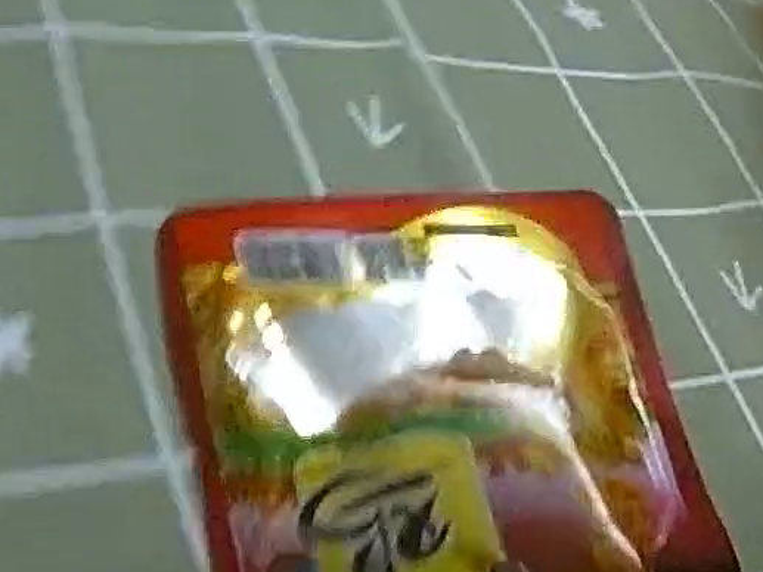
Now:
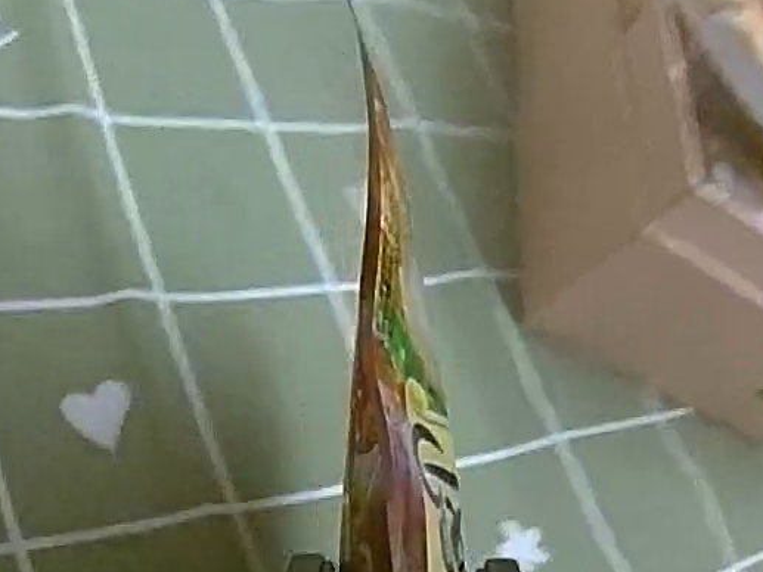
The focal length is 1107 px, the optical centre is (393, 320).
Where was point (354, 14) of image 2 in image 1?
[690, 92]
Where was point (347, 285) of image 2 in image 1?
[743, 372]
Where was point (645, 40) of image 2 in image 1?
out of view
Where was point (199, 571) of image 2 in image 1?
out of view
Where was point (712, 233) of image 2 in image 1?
out of view
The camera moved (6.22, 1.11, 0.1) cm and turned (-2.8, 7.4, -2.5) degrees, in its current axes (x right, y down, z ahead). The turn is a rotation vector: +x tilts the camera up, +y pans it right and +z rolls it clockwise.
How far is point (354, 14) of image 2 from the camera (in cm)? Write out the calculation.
In image 1: (690, 92)
Lens distortion: too large to triangulate
Estimated depth ≈ 32.9 cm
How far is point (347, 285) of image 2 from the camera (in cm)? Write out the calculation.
In image 1: (743, 372)
Lens distortion: too large to triangulate
Estimated depth ≈ 27.1 cm
